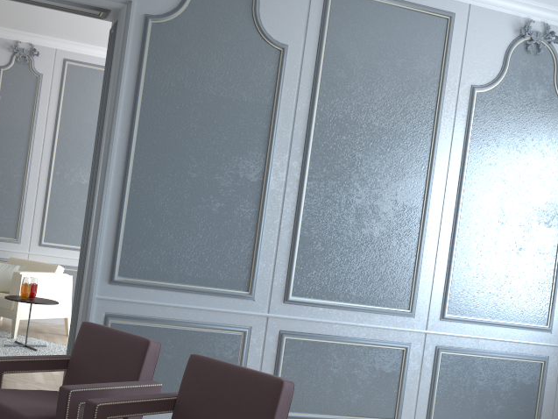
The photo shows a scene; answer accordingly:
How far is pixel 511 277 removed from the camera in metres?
4.96

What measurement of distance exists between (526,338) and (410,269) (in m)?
0.95

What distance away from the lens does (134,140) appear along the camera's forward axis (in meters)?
4.10

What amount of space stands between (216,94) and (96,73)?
12.2 feet

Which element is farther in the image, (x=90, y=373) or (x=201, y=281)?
(x=201, y=281)

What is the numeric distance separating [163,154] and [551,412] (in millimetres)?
3006

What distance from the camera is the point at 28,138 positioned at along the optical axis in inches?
290

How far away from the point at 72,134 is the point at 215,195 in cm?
372

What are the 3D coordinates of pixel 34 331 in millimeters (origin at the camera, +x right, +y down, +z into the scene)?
(-2186, 1093, 6788)

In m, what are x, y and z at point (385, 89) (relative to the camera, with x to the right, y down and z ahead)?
(0.62, -0.70, 4.64)

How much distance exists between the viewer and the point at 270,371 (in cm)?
439

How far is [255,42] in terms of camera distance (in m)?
4.35

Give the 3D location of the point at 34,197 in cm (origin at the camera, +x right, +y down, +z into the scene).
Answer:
(-237, -12, 740)

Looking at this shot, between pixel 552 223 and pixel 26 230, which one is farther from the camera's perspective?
pixel 26 230

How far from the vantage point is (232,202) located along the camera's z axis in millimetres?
4304

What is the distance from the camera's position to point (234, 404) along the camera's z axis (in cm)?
262

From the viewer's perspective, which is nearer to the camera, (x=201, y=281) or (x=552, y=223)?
(x=201, y=281)

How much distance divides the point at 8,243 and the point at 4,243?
3 centimetres

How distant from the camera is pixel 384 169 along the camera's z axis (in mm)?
4642

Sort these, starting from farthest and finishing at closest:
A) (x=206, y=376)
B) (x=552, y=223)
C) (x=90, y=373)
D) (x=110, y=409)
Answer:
1. (x=552, y=223)
2. (x=90, y=373)
3. (x=206, y=376)
4. (x=110, y=409)

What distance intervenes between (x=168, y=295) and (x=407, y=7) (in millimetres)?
2195

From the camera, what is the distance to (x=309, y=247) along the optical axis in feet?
14.7

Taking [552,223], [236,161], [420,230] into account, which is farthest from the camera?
[552,223]
